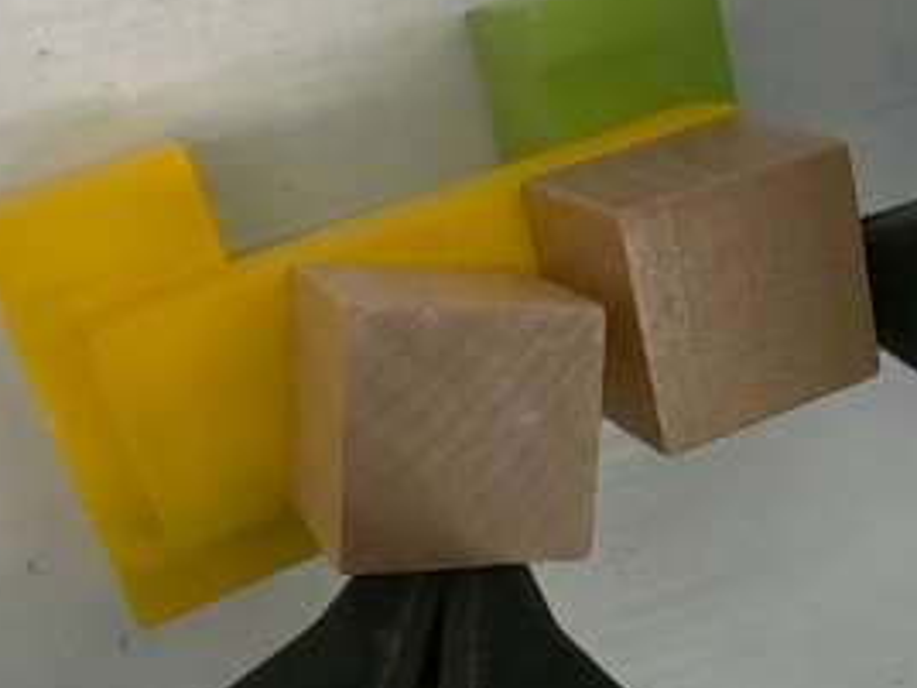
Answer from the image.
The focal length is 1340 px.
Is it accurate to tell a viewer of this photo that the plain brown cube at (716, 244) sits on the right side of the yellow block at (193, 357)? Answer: Yes
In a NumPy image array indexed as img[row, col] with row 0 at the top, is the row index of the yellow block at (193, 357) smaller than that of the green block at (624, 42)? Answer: No
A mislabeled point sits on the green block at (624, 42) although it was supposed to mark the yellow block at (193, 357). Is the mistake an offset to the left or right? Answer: Right
